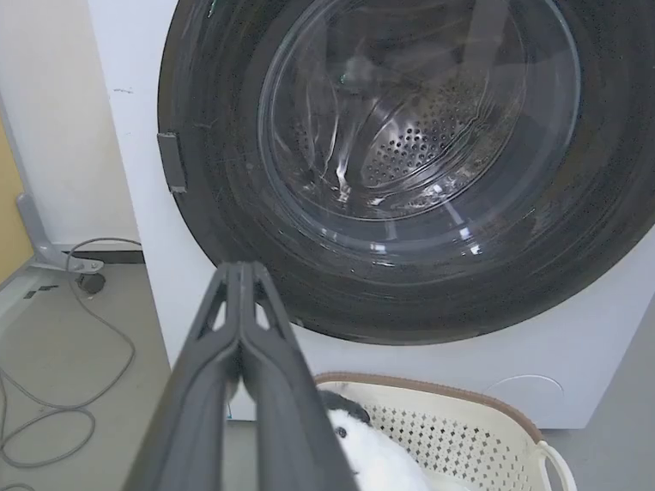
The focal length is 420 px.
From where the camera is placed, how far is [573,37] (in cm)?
42.2

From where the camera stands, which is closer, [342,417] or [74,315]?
[342,417]

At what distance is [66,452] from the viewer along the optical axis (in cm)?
63.2

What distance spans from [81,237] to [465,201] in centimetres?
104.9

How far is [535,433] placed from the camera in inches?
20.68

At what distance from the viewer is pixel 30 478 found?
586 millimetres

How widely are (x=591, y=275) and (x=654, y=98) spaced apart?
0.177m

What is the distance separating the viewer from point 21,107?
929 millimetres

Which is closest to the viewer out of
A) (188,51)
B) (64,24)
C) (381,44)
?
(188,51)

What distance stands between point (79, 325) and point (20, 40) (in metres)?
0.686

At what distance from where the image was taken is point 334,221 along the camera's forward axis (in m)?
0.528

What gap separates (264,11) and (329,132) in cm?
14.8

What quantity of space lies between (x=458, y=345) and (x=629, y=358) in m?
0.477

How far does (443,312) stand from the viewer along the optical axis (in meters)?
0.511

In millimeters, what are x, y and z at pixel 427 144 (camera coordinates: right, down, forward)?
(108, -113, 499)

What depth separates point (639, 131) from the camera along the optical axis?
1.405 feet

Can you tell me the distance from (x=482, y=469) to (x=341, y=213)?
0.394 m

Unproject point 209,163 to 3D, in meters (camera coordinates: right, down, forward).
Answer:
(-0.124, -0.086, 0.427)

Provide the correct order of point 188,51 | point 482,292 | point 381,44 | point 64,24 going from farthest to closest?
point 64,24 → point 482,292 → point 381,44 → point 188,51

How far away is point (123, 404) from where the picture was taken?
2.378 feet

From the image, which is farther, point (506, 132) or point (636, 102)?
point (506, 132)

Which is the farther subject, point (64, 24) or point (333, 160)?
point (64, 24)

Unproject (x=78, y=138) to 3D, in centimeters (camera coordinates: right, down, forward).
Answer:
(-63.3, -27.6, 98.3)
